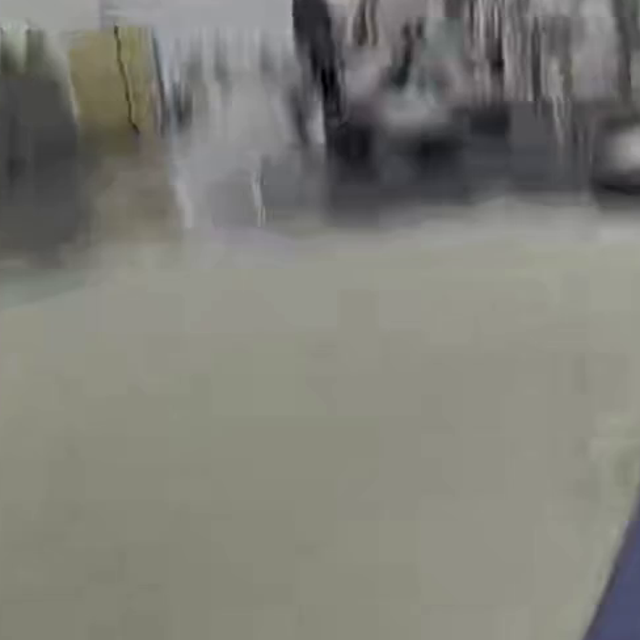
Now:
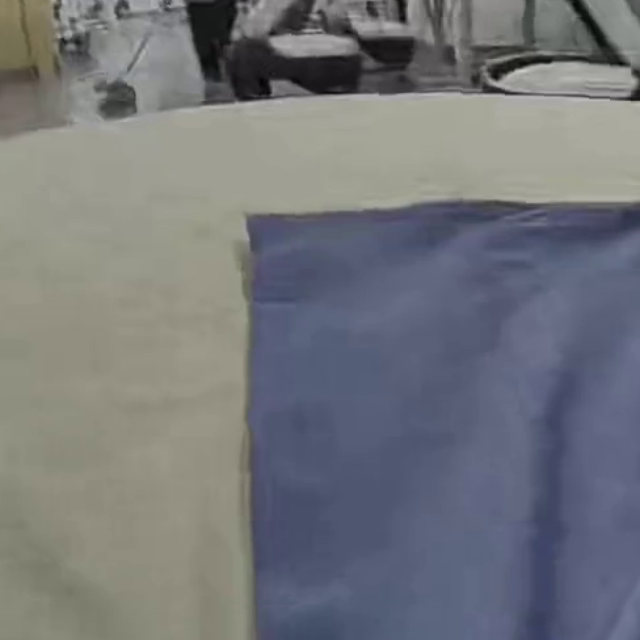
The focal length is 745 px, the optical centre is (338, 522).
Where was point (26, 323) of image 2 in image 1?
[170, 588]
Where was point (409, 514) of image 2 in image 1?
out of view
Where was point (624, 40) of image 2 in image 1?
out of view
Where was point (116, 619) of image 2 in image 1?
out of view
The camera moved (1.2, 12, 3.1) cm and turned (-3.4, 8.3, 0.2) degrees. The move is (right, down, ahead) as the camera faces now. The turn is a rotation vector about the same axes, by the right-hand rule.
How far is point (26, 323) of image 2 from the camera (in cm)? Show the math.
In image 1: (170, 588)
Lens distortion: too large to triangulate
Estimated depth ≈ 36.6 cm
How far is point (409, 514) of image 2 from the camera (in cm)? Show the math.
In image 1: out of view, so can't triangulate
Estimated depth ≈ 22.5 cm
